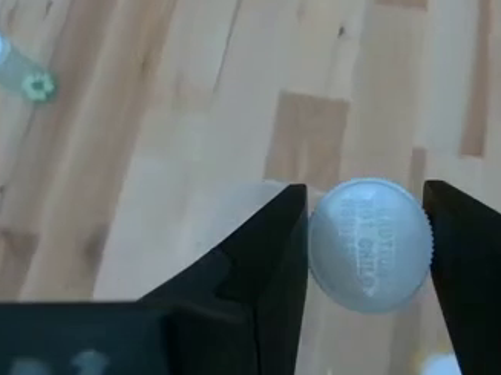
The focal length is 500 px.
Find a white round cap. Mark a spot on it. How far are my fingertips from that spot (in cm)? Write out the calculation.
Where the fingertips would meet: pixel (364, 205), depth ≈ 11.0 cm
White round cap: pixel (370, 244), depth ≈ 9.7 cm
Ahead = object depth − fingertip depth = 9.7 − 11.0 = -1.3 cm
Right of the fingertips ≈ 0.0 cm
Down from the fingertips ≈ 0.5 cm
Straight-line distance = √(ahead² + right² + down²) = √((-1.3)² + 0.0² + 0.5²) = 1.4 cm
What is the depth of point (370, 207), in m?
0.099
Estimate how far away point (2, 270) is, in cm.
30.3
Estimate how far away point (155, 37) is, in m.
0.349
